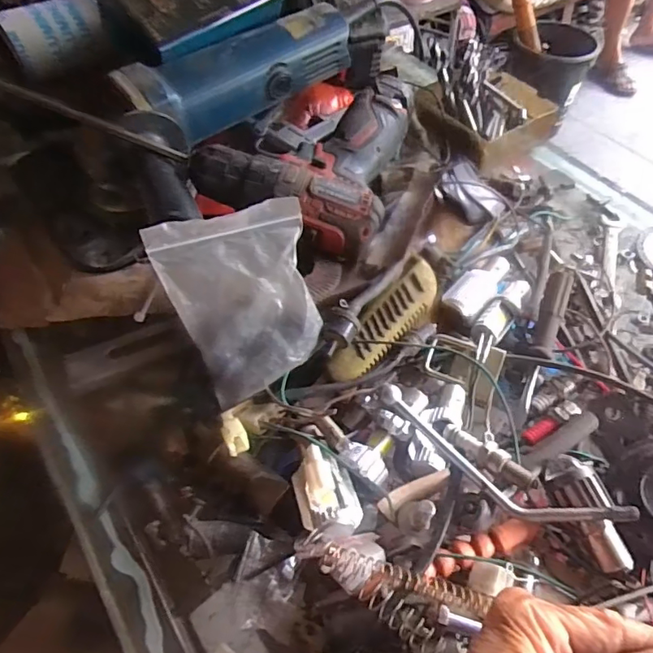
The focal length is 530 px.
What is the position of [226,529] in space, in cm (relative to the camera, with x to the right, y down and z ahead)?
(-5.9, 11.9, 31.0)

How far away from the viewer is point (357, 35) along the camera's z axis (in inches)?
20.37

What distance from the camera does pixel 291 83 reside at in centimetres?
46.5

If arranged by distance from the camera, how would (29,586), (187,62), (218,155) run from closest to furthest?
(218,155), (187,62), (29,586)

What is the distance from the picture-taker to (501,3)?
208.8 cm

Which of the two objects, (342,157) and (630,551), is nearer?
(630,551)

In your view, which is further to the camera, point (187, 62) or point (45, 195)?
point (45, 195)

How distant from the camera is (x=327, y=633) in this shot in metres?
0.281

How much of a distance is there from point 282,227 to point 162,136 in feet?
0.505

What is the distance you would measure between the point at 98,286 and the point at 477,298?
0.989 feet

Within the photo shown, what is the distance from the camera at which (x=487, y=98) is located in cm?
54.0

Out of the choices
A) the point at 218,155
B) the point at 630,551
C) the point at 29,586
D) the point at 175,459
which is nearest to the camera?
the point at 630,551

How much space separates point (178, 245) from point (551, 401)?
27.0 centimetres

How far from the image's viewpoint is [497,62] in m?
2.365

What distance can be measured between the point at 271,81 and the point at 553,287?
0.288 m

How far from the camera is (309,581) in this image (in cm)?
30.4

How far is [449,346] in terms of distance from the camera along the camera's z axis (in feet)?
1.263

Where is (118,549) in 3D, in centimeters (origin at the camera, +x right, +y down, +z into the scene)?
(-12.8, 13.8, 32.7)

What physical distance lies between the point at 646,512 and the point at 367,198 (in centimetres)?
26.3

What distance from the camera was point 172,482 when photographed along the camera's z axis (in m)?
0.336

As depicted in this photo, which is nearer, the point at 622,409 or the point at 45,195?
the point at 622,409

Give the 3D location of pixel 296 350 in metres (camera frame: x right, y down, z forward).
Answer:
(-0.020, 0.016, 0.347)

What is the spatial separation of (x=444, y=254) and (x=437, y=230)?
4.1cm
